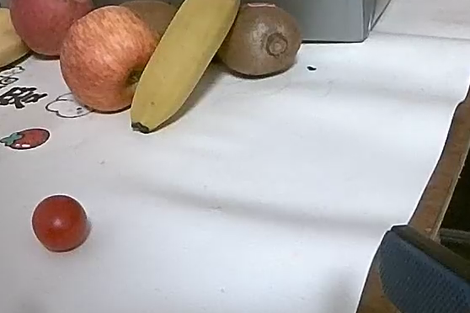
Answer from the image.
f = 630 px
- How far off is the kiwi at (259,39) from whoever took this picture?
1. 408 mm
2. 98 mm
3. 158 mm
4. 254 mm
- 1
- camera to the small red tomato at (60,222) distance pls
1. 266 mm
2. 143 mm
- 1
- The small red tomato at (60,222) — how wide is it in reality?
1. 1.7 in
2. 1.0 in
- 2
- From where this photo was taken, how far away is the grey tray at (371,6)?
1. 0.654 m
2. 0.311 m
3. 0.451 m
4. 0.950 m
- 3
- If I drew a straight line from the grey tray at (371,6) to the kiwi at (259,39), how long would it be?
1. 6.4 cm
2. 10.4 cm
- 2
